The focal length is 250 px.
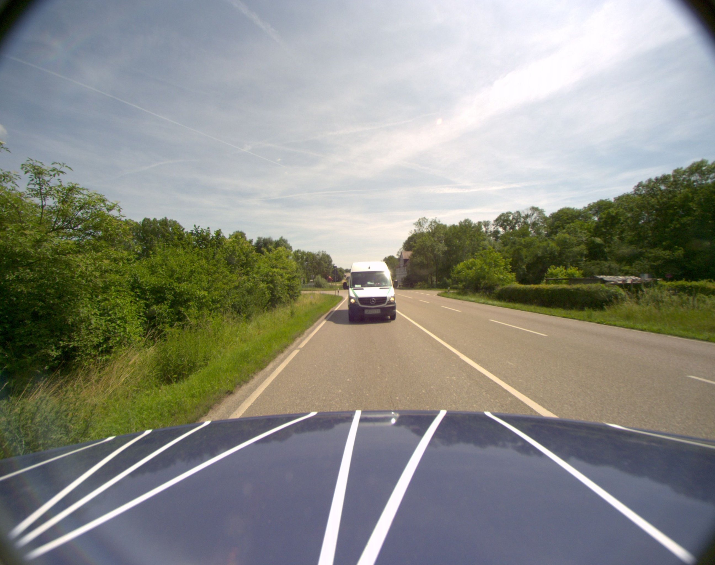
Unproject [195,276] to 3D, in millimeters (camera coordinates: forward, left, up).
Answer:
(8014, 5199, 293)

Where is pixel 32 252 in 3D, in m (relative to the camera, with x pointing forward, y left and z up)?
(3.49, 4.53, 0.45)

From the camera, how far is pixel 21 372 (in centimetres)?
376

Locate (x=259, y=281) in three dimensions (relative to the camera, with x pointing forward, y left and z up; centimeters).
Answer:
(1311, 517, 19)

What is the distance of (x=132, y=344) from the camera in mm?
5716

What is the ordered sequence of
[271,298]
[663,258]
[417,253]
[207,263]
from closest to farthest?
[207,263] → [271,298] → [663,258] → [417,253]

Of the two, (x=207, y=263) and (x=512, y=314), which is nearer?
(x=207, y=263)

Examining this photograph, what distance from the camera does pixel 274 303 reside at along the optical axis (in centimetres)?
1543

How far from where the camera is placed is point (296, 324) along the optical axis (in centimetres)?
941

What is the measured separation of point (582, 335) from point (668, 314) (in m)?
4.98

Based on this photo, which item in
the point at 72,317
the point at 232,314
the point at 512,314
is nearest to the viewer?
the point at 72,317

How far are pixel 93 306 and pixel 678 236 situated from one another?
6104cm

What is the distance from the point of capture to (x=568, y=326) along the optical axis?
940 centimetres

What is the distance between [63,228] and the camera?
4002mm

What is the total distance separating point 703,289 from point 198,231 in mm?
38602

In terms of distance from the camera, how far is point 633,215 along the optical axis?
44010 millimetres

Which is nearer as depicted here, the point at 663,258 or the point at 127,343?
the point at 127,343

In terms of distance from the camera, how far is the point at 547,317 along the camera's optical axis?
1190 centimetres

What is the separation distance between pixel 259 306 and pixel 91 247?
9069 millimetres

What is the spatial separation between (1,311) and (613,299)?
19.6m

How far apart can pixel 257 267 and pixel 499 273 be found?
79.7ft

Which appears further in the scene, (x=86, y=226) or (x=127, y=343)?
(x=127, y=343)

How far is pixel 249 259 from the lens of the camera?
1464 centimetres
